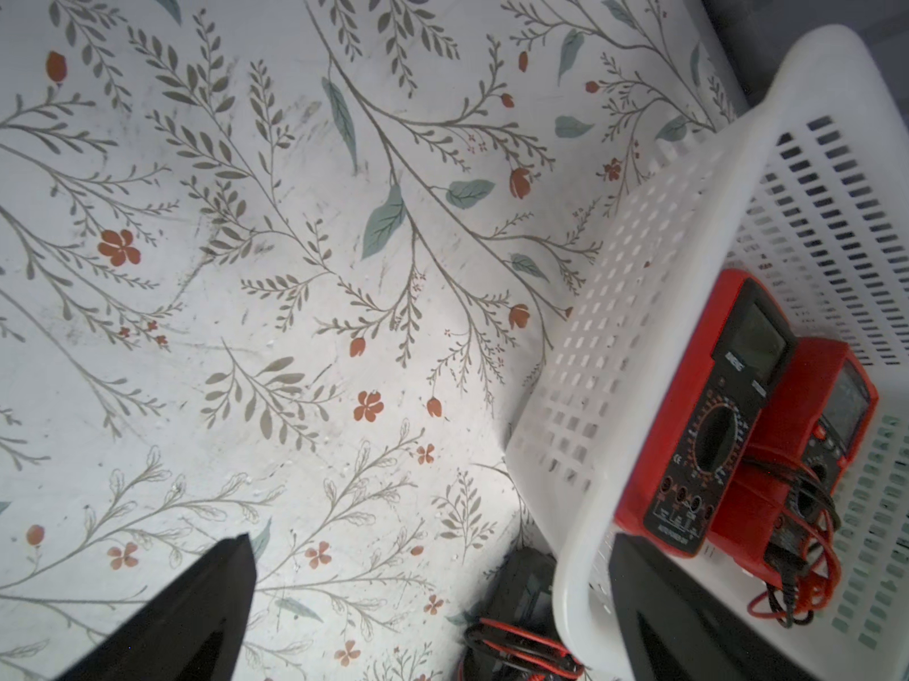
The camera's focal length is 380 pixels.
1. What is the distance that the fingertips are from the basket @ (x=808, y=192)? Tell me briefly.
The basket is 0.276 m away.
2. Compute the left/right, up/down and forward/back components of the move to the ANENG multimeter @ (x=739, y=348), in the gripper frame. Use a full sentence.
Go 0.216 m to the right, 0.035 m down and 0.170 m forward.
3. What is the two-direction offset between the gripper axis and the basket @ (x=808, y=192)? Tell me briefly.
Move 0.214 m to the right and 0.061 m up.
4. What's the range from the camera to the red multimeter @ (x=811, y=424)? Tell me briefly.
0.275 m or so.
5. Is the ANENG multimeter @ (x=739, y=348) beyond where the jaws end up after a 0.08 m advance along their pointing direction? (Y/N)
Y.
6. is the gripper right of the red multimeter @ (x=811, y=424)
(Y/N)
N.
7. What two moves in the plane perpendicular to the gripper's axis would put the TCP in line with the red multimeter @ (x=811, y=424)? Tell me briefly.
Go 0.278 m to the right and 0.086 m down.
